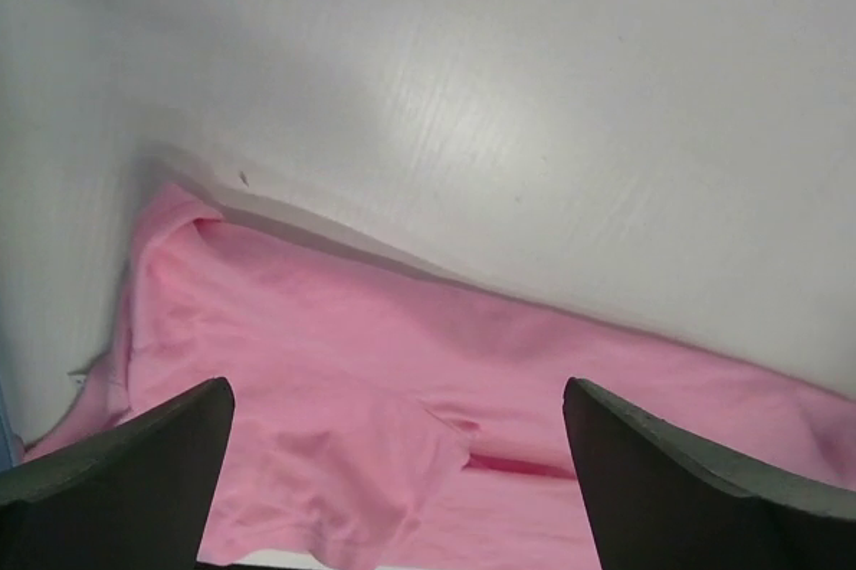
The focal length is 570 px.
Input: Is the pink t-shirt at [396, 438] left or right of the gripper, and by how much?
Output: 0.3 inches right
